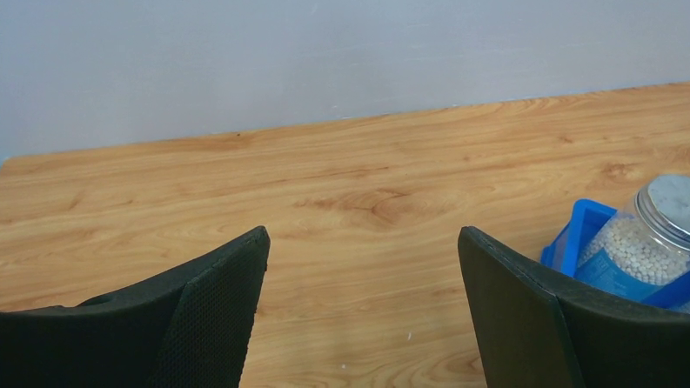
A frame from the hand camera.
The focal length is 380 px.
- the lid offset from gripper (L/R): 215 millimeters to the right
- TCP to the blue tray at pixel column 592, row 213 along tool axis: 114 millimeters
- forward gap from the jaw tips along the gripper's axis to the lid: 69 millimeters
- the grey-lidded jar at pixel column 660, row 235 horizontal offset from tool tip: 196 millimeters to the right
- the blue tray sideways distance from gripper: 201 millimeters to the right
